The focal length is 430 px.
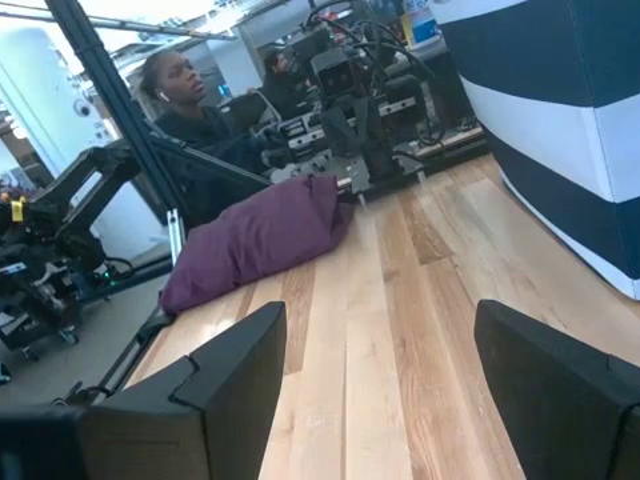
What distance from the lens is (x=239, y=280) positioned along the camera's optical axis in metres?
0.631

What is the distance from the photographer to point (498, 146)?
1.635ft

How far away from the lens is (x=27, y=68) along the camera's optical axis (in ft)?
11.490

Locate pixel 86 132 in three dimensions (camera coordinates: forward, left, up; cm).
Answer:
(372.8, 197.6, 90.8)

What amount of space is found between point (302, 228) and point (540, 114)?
37.1 cm

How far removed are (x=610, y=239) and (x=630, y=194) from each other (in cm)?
4.9

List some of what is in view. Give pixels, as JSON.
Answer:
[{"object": "person", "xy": [186, 99]}]

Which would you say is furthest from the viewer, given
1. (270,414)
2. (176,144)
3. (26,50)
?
(26,50)

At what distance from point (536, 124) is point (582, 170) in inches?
2.51

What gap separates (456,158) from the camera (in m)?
0.744

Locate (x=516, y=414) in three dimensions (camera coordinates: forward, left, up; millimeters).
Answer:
(84, -39, -35)

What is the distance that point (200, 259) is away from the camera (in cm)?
65.1

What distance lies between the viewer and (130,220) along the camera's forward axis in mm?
3552

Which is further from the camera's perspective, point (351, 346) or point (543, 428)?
point (351, 346)

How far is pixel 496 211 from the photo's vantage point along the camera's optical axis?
52.4cm

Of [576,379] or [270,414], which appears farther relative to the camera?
[270,414]

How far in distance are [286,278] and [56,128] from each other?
12.560ft

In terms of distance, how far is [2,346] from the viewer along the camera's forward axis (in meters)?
3.075
